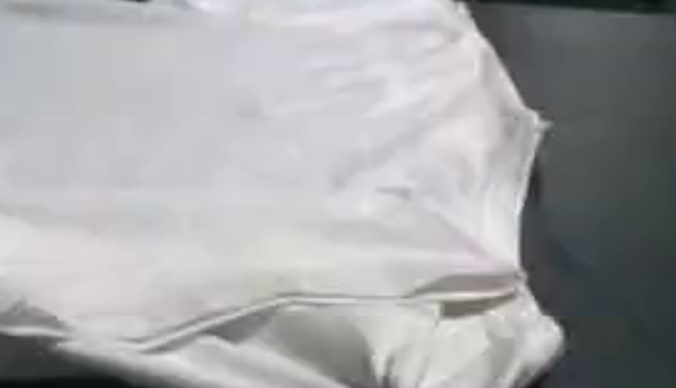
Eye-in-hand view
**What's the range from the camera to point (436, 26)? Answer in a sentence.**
The depth is 52.8 centimeters.

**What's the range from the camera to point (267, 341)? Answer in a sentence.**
The depth is 23.8 centimeters.

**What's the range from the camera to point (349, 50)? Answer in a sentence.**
The depth is 49.1 centimeters.

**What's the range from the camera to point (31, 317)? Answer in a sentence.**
The depth is 24.9 centimeters.

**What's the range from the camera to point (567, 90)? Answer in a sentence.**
The depth is 46.8 centimeters.

